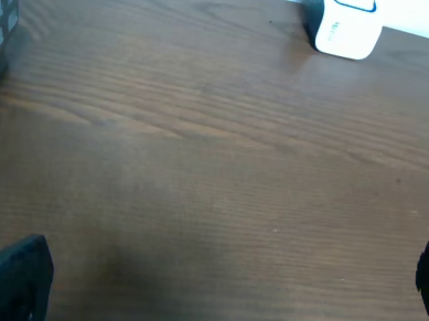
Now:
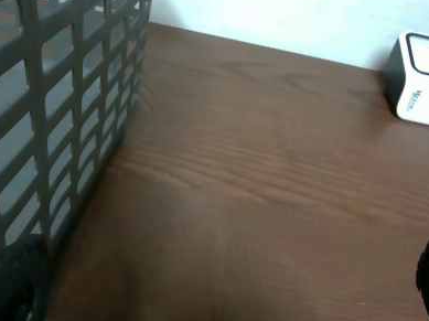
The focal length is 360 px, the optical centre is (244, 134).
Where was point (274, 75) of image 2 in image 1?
[189, 4]
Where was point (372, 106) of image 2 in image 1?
[291, 38]
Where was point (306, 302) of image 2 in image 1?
[218, 234]
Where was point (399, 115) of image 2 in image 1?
[318, 47]
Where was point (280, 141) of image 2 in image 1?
[195, 74]
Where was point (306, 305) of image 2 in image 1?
[218, 236]
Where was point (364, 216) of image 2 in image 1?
[280, 147]
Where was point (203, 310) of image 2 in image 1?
[107, 252]
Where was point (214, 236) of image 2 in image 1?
[119, 175]
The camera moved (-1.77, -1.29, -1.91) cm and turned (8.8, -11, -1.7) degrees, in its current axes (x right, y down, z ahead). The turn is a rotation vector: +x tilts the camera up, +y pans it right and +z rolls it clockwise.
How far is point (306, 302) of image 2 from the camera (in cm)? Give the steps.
Same point in image 1: (218, 234)
Lens distortion: small
Corrected for the turn = (218, 234) rotated by (-8.8, 11, 1.7) degrees = (284, 298)
Disparity in x = 284 - 306 = -22 px
Pixels from centre = 284 - 244 = 40 px
Depth = (focal length · move right - pixels from centre · move ahead) / disparity = (360 · (-1.77) - 40 · (-1.91)) / (-22) = (-637.2 - (-76.4)) / (-22) = -560.8 / (-22) = 25.5 cm
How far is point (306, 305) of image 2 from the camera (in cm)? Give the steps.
Same point in image 1: (218, 236)
Lens distortion: small
Corrected for the turn = (218, 236) rotated by (-8.8, 11, 1.7) degrees = (284, 300)
Disparity in x = 284 - 306 = -22 px
Pixels from centre = 284 - 244 = 40 px
Depth = (focal length · move right - pixels from centre · move ahead) / disparity = (360 · (-1.77) - 40 · (-1.91)) / (-22) = (-637.2 - (-76.4)) / (-22) = -560.8 / (-22) = 25.5 cm
